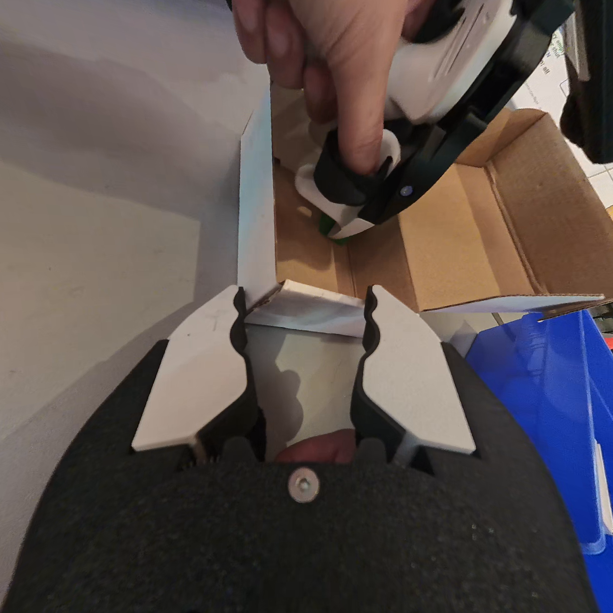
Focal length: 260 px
Of the blue bin at (547, 382) and the spot at (103, 348), the more distant from the viewpoint is the blue bin at (547, 382).
Straight-line distance, the blue bin at (547, 382) to the open mailer box at (464, 239): 0.12 meters.
The depth of the open mailer box at (464, 239) is 0.20 meters.
Taking the spot at (520, 299) as the reference, the spot at (172, 14) is farther away by 0.06 meters.
The spot at (76, 203) and the spot at (172, 14) sit about 0.20 meters from each other.
The spot at (455, 307) sits 0.15 meters from the camera.
Measured point to point, the spot at (6, 345) and the spot at (520, 299) are 0.23 meters apart.
